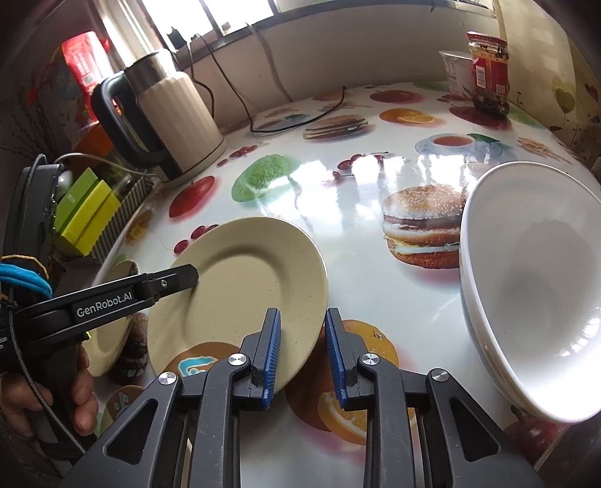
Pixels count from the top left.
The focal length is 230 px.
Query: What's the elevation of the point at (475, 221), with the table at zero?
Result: Its height is 6.4 cm.
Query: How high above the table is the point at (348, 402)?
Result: It's 4.5 cm up.
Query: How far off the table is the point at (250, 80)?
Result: Its height is 8.2 cm.
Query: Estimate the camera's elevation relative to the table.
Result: The camera is at 12.9 cm.
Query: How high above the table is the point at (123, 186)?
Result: It's 4.8 cm up.
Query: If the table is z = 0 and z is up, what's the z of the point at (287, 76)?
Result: It's 6.1 cm up.
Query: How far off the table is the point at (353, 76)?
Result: It's 2.4 cm up.
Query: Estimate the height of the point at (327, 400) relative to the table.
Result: It's 0.0 cm up.
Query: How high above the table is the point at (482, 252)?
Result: It's 5.2 cm up.
